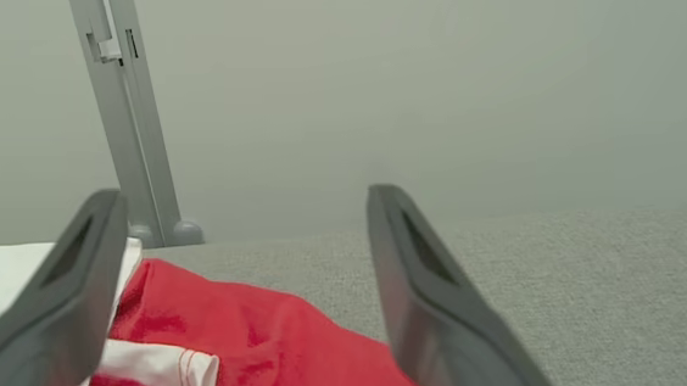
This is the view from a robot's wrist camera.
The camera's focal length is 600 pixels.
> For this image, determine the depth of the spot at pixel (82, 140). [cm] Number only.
72.9
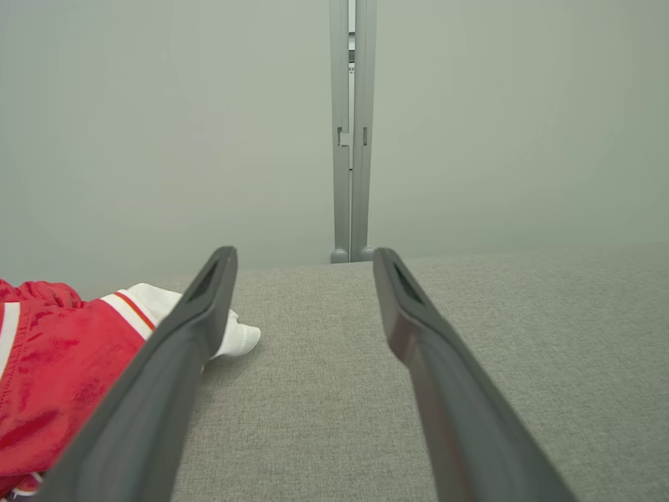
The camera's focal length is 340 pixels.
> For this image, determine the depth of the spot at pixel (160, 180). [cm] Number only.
65.5
